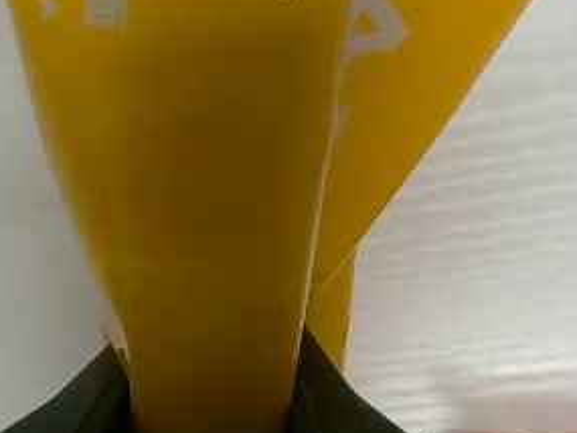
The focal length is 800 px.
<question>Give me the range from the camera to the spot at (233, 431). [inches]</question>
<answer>Estimated at 4.5 inches.</answer>
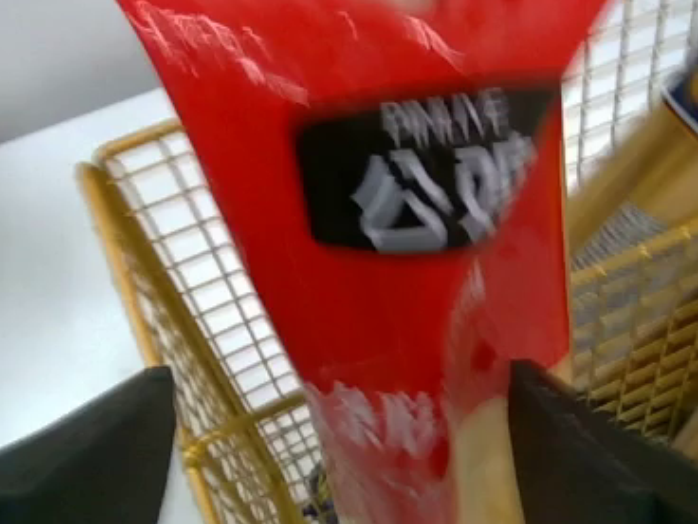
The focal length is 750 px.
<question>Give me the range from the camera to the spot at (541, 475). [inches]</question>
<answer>Estimated at 4.6 inches.</answer>
